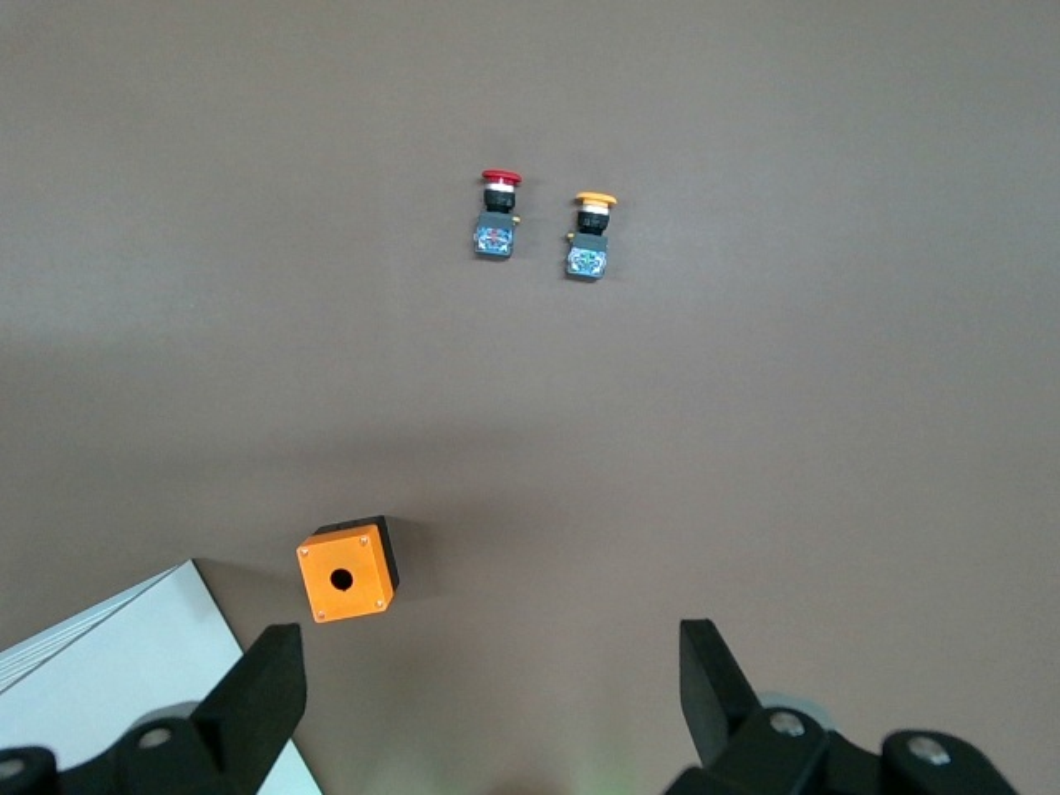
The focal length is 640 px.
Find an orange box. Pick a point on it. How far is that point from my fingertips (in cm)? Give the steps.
Where the fingertips would meet: pixel (491, 633), depth ≈ 16.4 cm
Orange box: pixel (348, 562), depth ≈ 60.3 cm
Forward = object depth − fingertip depth = 60.3 − 16.4 = 43.9 cm
Right of the fingertips ≈ -16.4 cm
Down from the fingertips ≈ 9.3 cm
Total distance = √(forward² + right² + down²) = √(43.9² + (-16.4)² + 9.3²) = 47.8 cm
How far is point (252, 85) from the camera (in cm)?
61.0
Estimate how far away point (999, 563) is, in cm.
66.3
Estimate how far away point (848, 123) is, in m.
0.609
